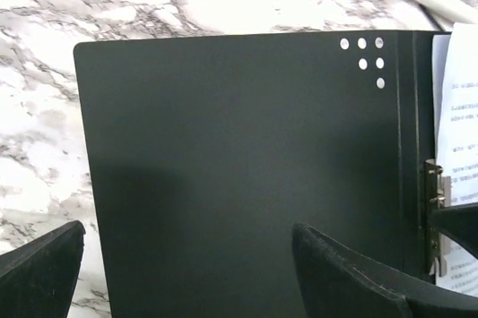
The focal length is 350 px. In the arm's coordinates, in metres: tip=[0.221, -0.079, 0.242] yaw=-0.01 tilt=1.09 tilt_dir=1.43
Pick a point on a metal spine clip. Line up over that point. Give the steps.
Metal spine clip: at (438, 184)
Spot straight below the gripper: (143, 246)
Error right in the picture: about 0.233 m
Error up in the picture: about 0.049 m
Picture right, in the arm's axes = (cos(yaw), sin(yaw)) = (cos(-0.01), sin(-0.01)) = (1.000, -0.010)
Picture up, in the arm's axes = (-sin(yaw), cos(yaw)) = (0.010, 1.000)
Move = error right * picture right + error up * picture up = 0.233 * (1.000, -0.010) + 0.049 * (0.010, 1.000) = (0.233, 0.047) m
New position = tip + move = (0.221, -0.079) + (0.233, 0.047) = (0.454, -0.032) m
Length of the move = sqrt(0.233^2 + 0.047^2) = 0.238 m
Lined up to begin with (within 0.02 m)? 0.238 >= 0.02, so no
